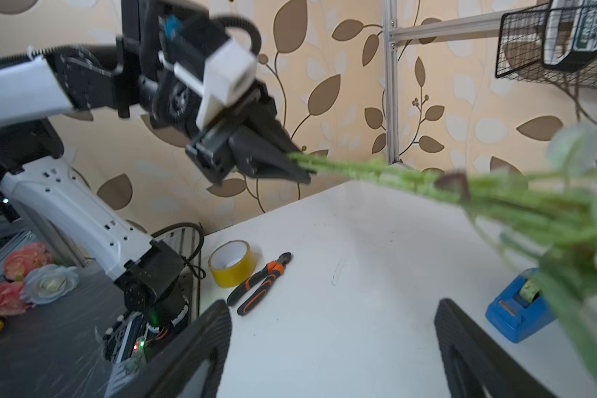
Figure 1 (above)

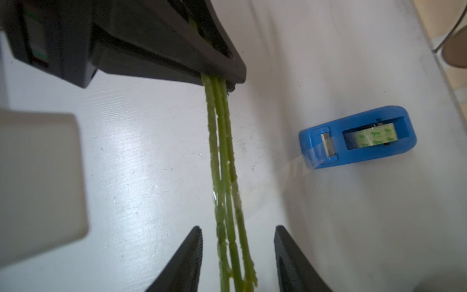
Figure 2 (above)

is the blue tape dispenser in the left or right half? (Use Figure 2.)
right

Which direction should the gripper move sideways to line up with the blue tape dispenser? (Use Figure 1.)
right

